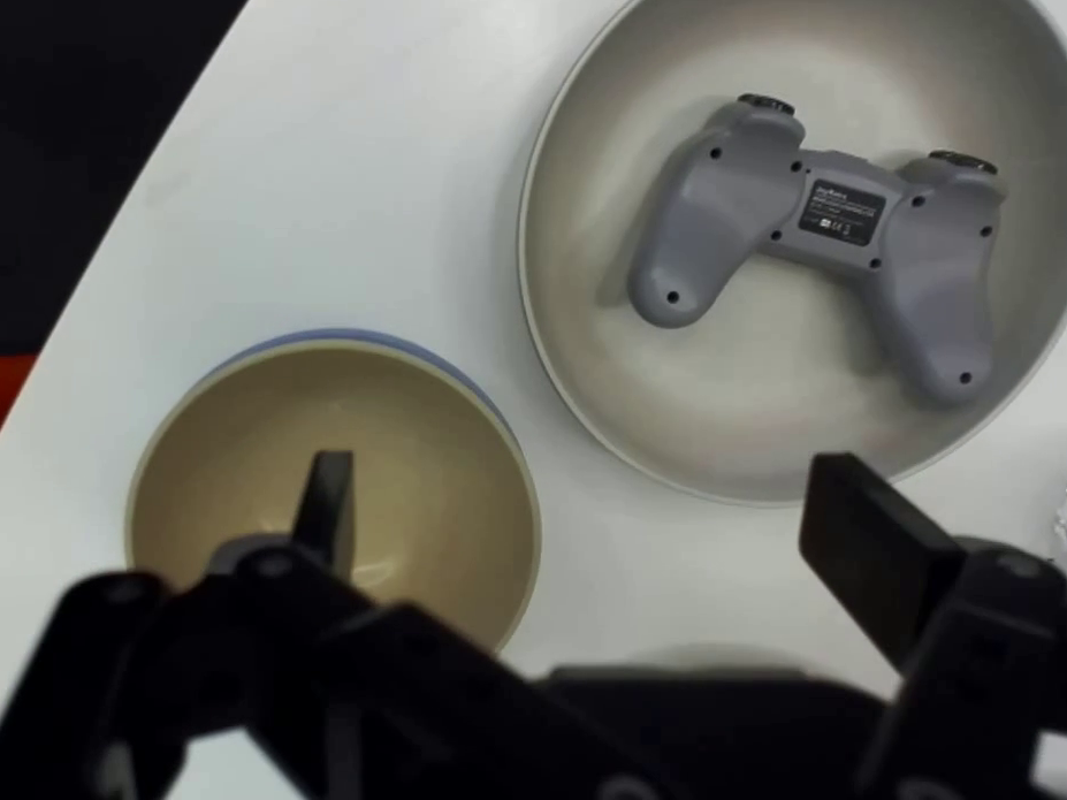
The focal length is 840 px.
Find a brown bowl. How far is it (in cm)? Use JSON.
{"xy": [433, 467], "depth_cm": 36.0}
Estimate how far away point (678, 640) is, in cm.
42.2
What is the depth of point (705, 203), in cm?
32.2
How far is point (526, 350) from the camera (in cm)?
38.1
